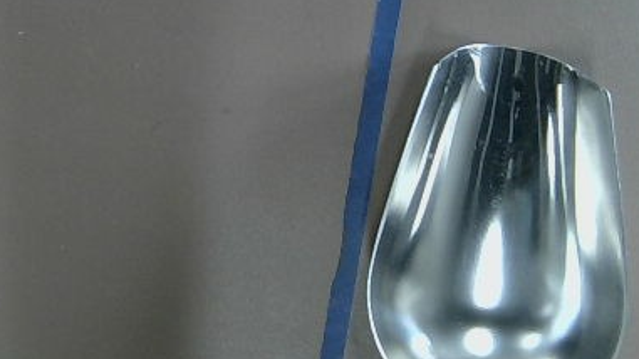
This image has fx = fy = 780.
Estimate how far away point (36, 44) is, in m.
0.344
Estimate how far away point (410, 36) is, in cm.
33.1
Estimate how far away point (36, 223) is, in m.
0.351
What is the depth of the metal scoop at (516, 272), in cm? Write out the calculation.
Real size ≈ 10.0 cm
Edges: (369, 272), (624, 272)
Apparent size = 624 − 369 = 255 px
Depth = focal length × real size / apparent size = 780 × 10.0 / 255 = 30.6 cm
